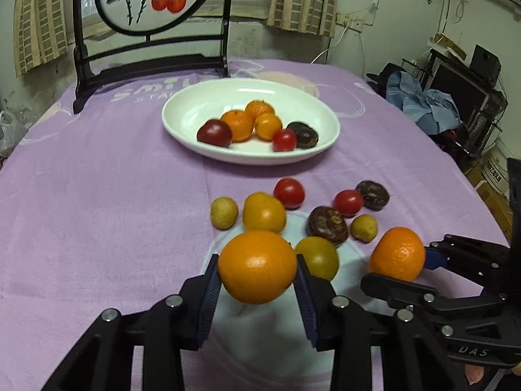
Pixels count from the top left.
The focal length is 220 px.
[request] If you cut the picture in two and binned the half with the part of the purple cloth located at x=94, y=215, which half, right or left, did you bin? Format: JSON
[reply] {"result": "left"}
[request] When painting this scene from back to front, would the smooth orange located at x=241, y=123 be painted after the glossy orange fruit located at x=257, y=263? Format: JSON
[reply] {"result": "no"}
